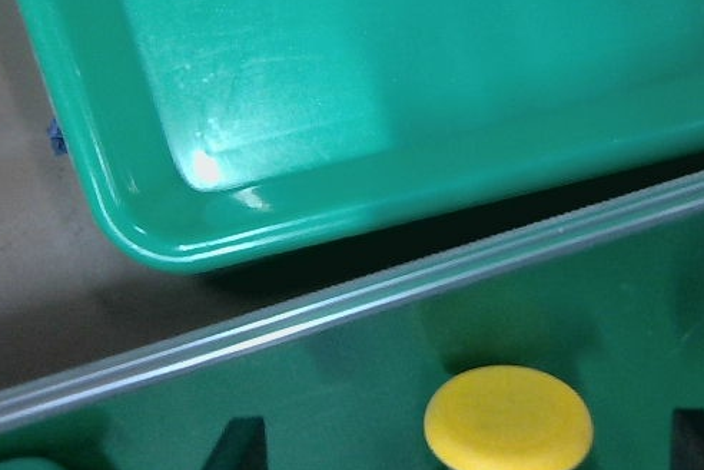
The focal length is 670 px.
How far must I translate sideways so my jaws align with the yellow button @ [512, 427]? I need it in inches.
right by 0.5
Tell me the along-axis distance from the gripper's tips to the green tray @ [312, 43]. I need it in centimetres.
7.2
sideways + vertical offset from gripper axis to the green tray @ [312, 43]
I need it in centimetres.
left by 4.6, up by 9.8
